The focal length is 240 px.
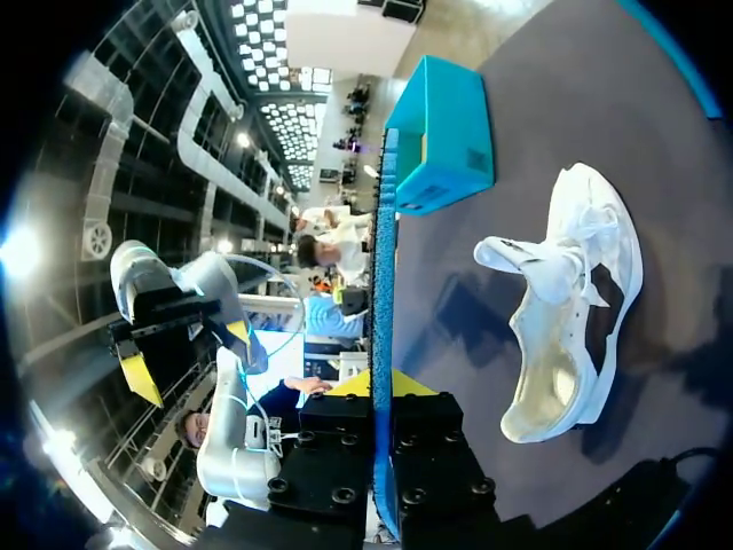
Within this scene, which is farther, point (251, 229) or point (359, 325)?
point (251, 229)

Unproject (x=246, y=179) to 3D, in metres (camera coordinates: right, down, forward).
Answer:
(-4.735, -3.575, 6.912)

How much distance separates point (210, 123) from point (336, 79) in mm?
3910

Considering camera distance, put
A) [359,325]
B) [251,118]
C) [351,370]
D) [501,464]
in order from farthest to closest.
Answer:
[251,118] > [351,370] > [359,325] > [501,464]

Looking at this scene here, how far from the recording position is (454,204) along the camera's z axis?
529mm

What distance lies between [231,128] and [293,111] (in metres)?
2.108

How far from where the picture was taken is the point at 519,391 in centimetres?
19.5

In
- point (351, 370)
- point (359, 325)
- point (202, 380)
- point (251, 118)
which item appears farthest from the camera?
point (251, 118)

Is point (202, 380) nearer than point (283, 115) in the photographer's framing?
Yes

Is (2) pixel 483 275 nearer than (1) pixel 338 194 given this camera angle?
Yes

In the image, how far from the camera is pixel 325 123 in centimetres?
636.1

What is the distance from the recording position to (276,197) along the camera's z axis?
7499 millimetres

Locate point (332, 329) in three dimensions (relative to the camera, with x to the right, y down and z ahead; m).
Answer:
(-0.669, 0.639, 3.150)

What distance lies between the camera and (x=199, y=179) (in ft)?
15.377

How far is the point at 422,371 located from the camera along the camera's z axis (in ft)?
2.139

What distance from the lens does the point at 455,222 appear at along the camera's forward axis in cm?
52.5

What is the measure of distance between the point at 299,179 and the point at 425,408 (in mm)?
8800

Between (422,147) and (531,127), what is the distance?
0.505 meters

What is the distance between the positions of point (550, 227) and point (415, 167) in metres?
0.603

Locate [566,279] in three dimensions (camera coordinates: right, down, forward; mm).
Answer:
(133, -2, 138)

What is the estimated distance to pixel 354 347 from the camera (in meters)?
4.418

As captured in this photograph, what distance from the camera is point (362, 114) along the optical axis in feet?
20.929

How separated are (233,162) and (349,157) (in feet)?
12.862
